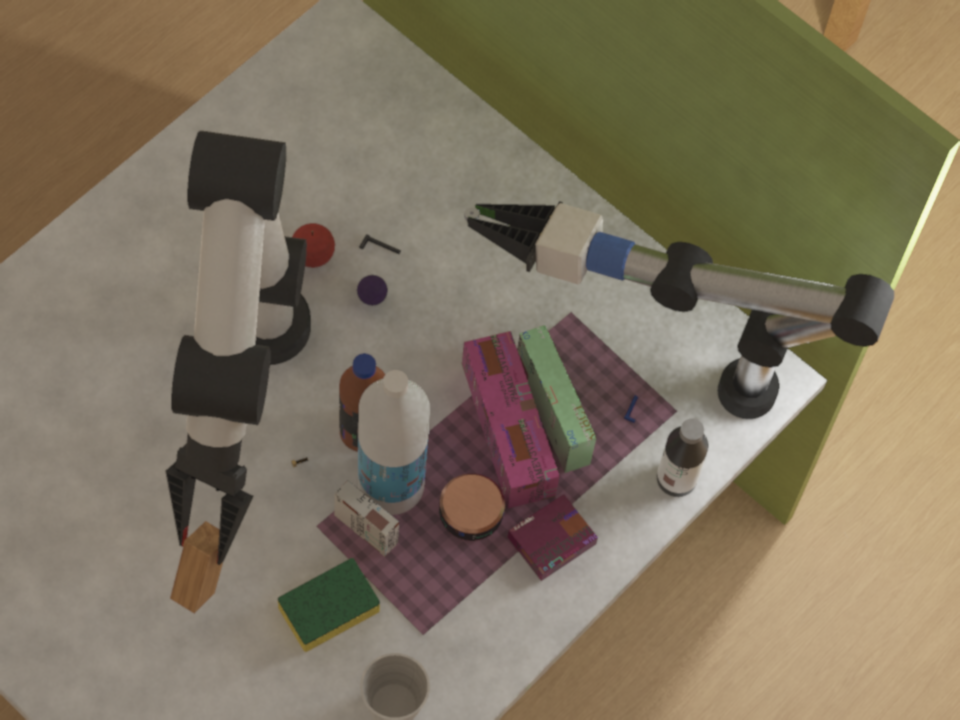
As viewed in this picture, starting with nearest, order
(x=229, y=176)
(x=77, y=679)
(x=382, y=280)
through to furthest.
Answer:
1. (x=229, y=176)
2. (x=77, y=679)
3. (x=382, y=280)

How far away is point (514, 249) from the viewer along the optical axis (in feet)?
9.92

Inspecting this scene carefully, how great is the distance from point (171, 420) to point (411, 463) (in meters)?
0.37

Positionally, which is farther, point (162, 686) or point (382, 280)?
point (382, 280)

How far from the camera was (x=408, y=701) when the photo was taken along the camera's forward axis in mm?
2957

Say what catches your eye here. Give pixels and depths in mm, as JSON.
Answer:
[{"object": "ball", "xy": [372, 290], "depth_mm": 3177}, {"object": "block", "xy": [197, 569], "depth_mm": 2772}]

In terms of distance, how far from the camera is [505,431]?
306.0cm

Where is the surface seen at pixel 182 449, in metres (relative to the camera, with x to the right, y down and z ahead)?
(-0.345, 0.104, 2.706)

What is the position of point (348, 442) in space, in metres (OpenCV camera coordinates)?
(-0.175, 0.109, 3.098)

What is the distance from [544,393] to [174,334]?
0.52m

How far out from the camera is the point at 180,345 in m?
2.60

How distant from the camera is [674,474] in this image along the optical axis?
9.999ft

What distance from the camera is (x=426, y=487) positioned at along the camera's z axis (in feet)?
10.15

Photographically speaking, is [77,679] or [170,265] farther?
[170,265]

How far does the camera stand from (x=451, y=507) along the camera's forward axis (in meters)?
3.04

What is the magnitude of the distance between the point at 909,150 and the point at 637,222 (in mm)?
688

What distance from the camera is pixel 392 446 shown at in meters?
2.88

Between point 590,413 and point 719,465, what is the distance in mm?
187
